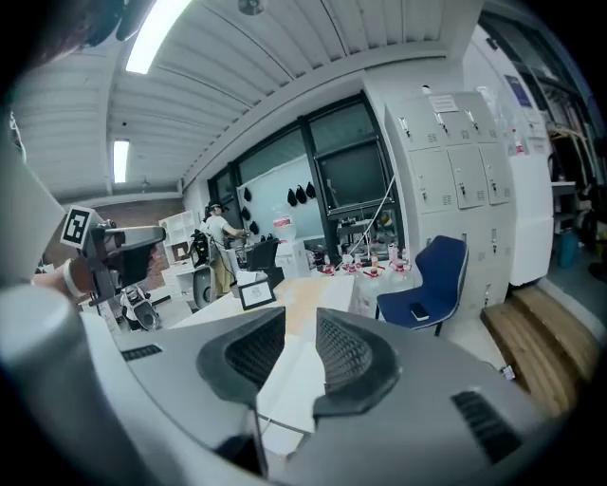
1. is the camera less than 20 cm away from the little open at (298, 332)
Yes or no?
No.
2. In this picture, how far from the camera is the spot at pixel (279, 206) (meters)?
1.653 m.
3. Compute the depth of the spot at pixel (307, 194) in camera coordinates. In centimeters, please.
198.8 cm.
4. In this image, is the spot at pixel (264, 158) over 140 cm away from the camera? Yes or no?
Yes.
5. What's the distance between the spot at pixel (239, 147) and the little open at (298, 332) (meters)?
2.880 m.
